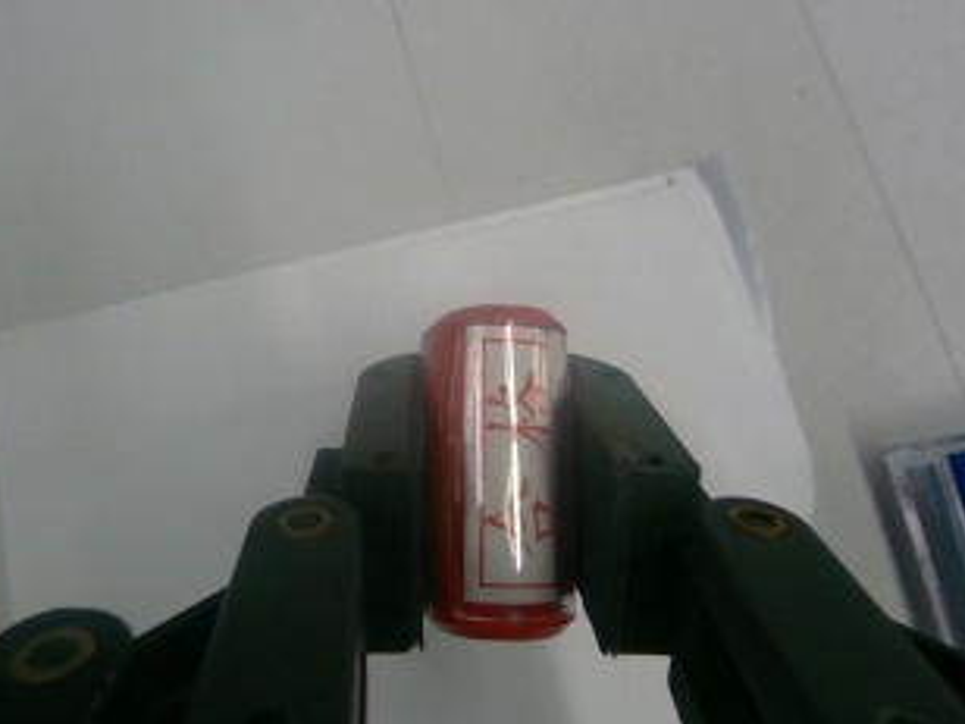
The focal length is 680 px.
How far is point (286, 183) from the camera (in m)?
0.142
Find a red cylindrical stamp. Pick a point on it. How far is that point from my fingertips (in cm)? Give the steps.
Where the fingertips would meet: pixel (482, 415), depth ≈ 11.2 cm
Red cylindrical stamp: pixel (496, 346), depth ≈ 9.1 cm
Ahead = object depth - fingertip depth = 9.1 - 11.2 = -2.1 cm
Right of the fingertips ≈ 0.0 cm
Down from the fingertips ≈ -1.0 cm
Distance = √(ahead² + right² + down²) = √((-2.1)² + 0.0² + (-1.0)²) = 2.3 cm
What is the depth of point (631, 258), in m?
0.140
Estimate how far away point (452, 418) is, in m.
0.090
